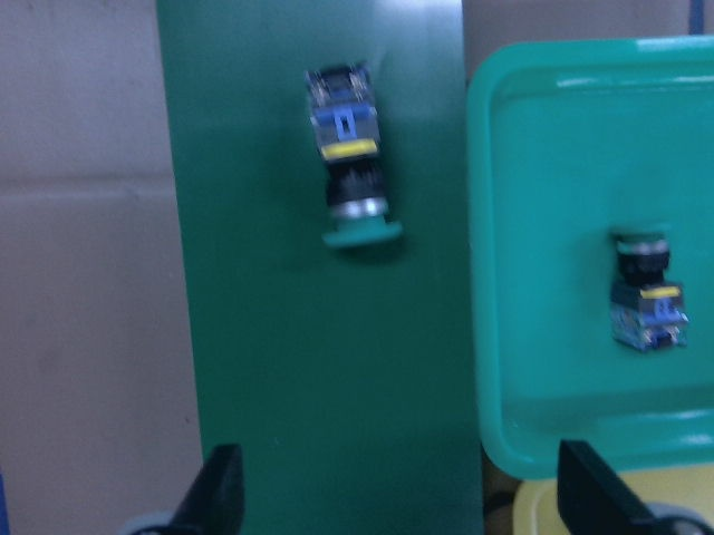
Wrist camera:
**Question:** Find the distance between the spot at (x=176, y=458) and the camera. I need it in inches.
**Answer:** 13.6 inches.

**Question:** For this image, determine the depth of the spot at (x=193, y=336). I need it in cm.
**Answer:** The spot at (x=193, y=336) sits about 26.2 centimetres away.

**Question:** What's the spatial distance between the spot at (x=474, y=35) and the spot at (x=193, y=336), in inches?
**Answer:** About 9.8 inches, straight-line.

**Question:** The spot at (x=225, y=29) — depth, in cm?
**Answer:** Close to 24.6 centimetres.

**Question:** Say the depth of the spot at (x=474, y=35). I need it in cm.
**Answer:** Depth: 32.5 centimetres.

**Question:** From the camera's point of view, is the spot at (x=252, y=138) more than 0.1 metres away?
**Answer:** Yep

